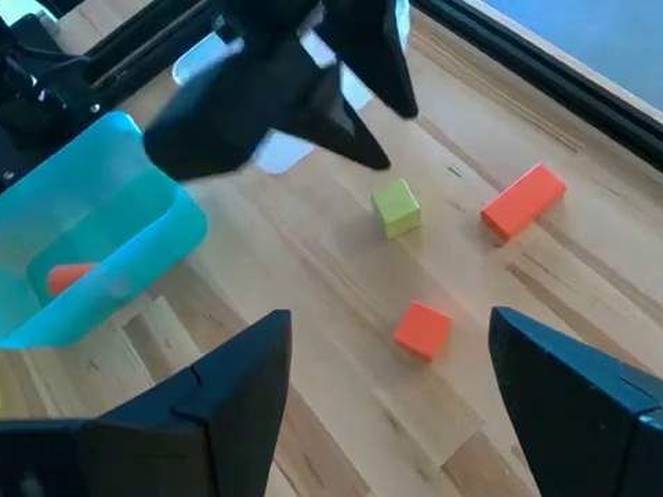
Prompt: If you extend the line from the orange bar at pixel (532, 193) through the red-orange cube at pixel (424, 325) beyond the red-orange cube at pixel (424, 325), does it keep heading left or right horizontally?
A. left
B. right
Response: A.

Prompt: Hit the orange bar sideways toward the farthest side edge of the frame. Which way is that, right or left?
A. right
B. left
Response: B.

